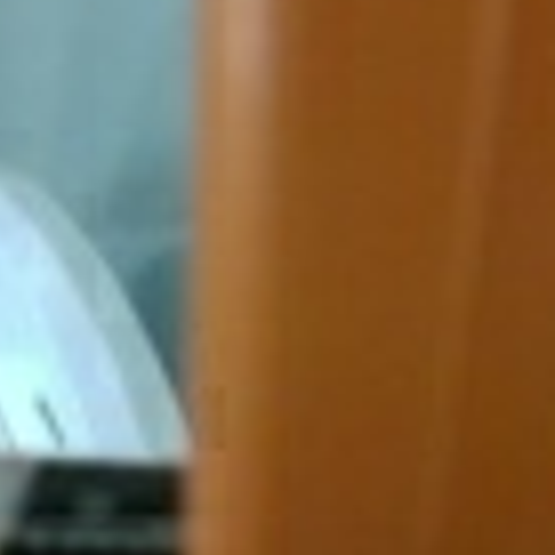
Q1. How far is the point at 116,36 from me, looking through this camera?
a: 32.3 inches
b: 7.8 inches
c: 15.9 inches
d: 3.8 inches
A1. c

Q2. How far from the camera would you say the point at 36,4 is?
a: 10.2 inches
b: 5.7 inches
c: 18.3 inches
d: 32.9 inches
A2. c

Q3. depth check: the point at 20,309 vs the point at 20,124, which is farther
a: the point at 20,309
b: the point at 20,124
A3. b

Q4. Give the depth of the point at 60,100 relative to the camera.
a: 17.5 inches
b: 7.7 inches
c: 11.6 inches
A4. a

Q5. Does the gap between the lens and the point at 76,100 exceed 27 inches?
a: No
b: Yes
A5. a

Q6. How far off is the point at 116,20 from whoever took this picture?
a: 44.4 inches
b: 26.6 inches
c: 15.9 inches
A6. c

